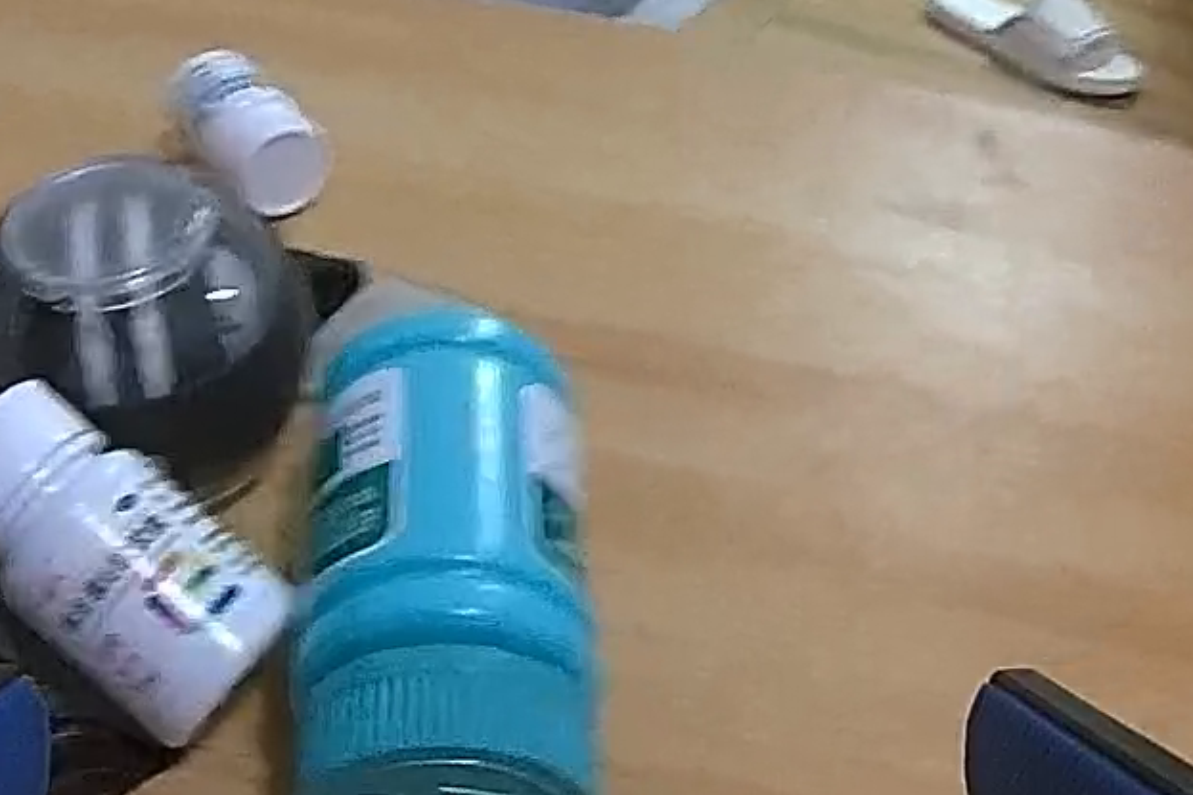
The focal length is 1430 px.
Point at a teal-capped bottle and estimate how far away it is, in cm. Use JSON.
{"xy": [449, 686], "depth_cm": 18.7}
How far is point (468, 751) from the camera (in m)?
0.18
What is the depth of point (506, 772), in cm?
18.5
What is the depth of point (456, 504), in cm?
20.9
